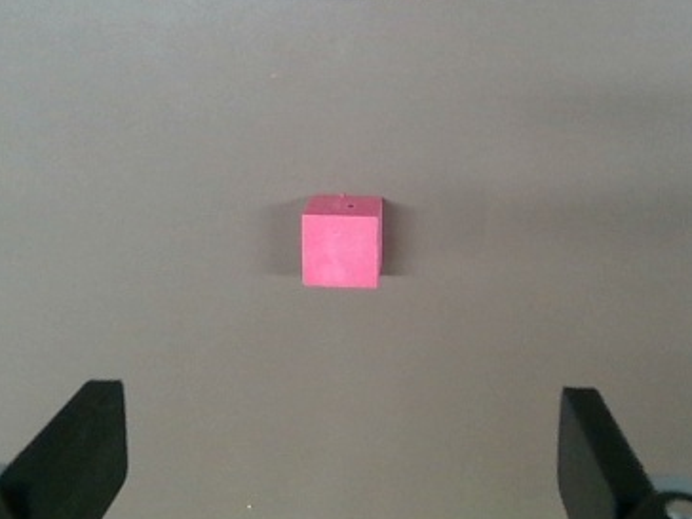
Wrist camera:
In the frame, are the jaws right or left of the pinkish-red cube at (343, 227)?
right
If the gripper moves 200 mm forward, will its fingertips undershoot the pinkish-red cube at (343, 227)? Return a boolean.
True
